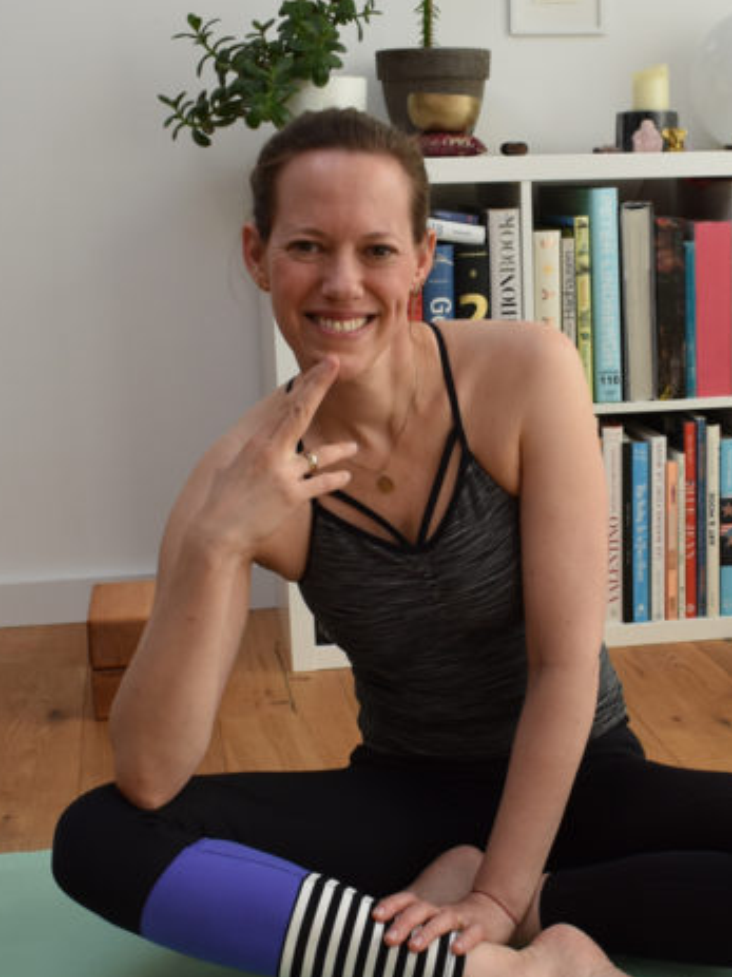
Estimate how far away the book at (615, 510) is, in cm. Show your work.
Edges: (612, 425), (612, 623)
Real size ≈ 33.7 cm
Apparent size = 623 − 425 = 198 px
Focal length ≈ 1680 px
Distance from the camera = focal length × real size ÷ apparent size = 1680 × 33.7 ÷ 198 = 285.9 cm
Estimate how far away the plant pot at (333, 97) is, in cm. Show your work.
Edges: (292, 98), (367, 93)
Real size ≈ 12.3 cm
Apparent size = √((367 − 292)² + (98 − 93)²) = 75 px
Distance from the camera = focal length × real size ÷ apparent size = 1680 × 12.3 ÷ 75 = 275.5 cm
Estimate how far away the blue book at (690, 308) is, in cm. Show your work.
Edges: (690, 237), (689, 397)
Real size ≈ 27.4 cm
Apparent size = √((690 − 689)² + (397 − 237)²) = 160 px
Distance from the camera = focal length × real size ÷ apparent size = 1680 × 27.4 ÷ 160 = 287.7 cm
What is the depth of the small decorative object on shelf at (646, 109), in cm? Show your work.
Edges: (652, 66), (652, 153)
Real size ≈ 14.9 cm
Apparent size = 153 − 66 = 87 px
Distance from the camera = focal length × real size ÷ apparent size = 1680 × 14.9 ÷ 87 = 287.7 cm
